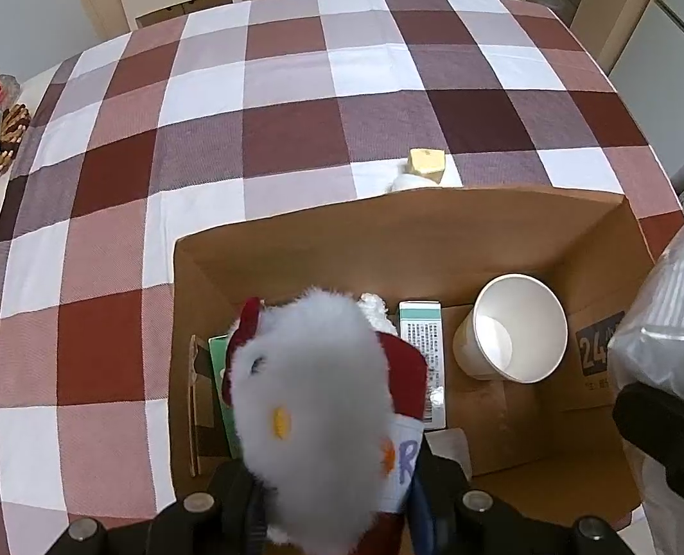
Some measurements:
1. Between the white paper cup at pixel [512, 335] and the white plush toy at pixel [314, 409], which is nearer the lens?
white plush toy
2. The open cardboard box at pixel [413, 222] and the small yellow block at pixel [426, 162]: which one is nearer to the camera?
open cardboard box
3. Verify: the spot at pixel [530, 391] has smaller depth from the camera than the spot at pixel [482, 76]. Yes or no?
Yes
4. Quick one: depth of the spot at pixel [363, 401]? Measure in millimetres.
85
5. distance from camera to the spot at pixel [453, 147]? Measure in millimetres.
394
